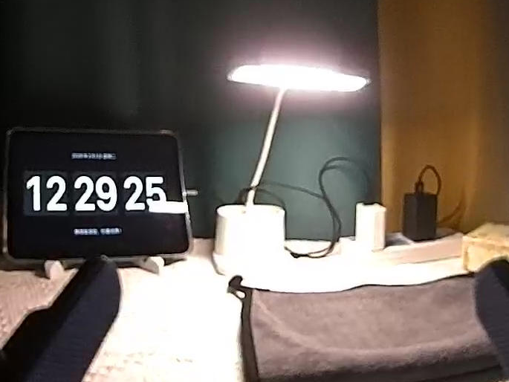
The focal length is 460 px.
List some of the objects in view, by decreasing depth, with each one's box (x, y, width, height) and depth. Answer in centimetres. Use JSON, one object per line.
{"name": "black power adapter", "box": [401, 165, 40, 77], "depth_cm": 62.9}
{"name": "white power strip", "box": [340, 231, 123, 34], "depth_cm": 60.8}
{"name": "white desk lamp", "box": [214, 63, 155, 212], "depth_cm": 59.2}
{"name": "tablet with clock display", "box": [4, 129, 187, 131], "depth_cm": 53.7}

